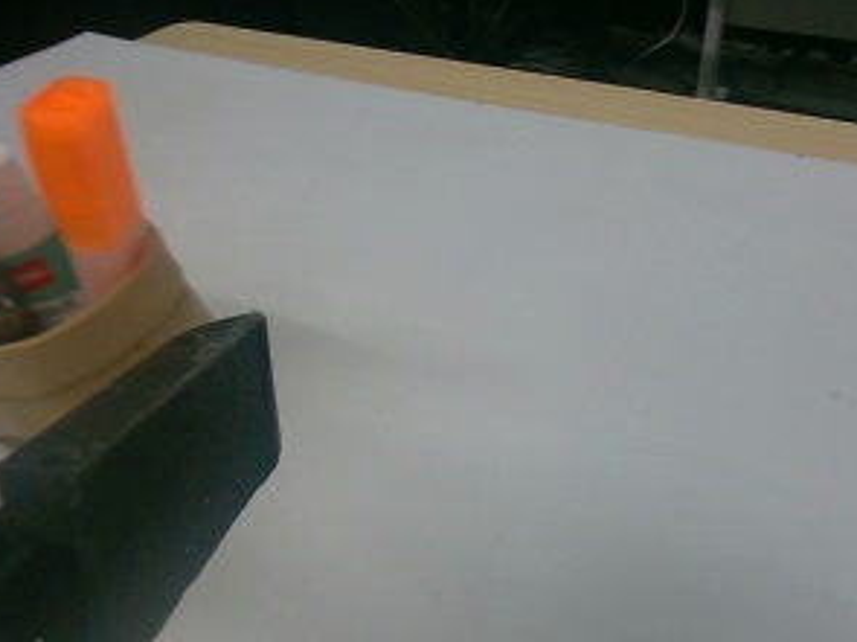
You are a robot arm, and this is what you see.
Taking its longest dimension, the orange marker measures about 0.056 meters.
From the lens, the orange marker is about 0.150 meters away.
